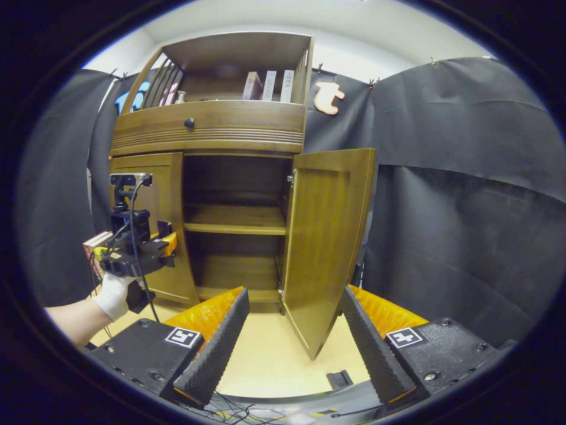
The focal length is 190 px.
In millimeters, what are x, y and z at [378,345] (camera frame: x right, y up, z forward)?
(47, -75, 62)

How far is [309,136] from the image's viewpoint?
0.934 metres

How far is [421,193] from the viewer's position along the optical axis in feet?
2.261

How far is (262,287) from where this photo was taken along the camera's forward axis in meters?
0.618

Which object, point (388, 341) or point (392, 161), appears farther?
point (392, 161)

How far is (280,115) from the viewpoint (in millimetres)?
399

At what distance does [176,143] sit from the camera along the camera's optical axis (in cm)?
37.2

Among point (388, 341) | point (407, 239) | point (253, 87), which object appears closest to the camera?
point (388, 341)

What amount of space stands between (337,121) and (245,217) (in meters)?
0.853

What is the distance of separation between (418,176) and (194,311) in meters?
0.960

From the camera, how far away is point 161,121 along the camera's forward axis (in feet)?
1.138

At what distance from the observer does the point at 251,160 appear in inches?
30.16

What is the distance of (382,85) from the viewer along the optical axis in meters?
0.833

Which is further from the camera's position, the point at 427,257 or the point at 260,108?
the point at 427,257

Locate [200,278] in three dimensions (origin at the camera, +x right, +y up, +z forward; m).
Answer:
(-0.315, -0.278, 0.621)

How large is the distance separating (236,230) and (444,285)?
0.886 metres

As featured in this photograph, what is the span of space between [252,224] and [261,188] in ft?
1.024

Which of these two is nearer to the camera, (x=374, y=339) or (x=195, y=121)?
(x=374, y=339)

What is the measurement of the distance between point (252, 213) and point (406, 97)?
1060mm

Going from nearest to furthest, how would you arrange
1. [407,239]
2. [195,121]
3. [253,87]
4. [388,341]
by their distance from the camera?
[388,341] → [195,121] → [253,87] → [407,239]

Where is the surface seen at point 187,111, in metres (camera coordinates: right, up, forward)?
(-0.239, 0.283, 0.356)

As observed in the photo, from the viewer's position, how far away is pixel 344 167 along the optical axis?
0.749 ft

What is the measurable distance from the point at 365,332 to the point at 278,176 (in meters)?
0.774
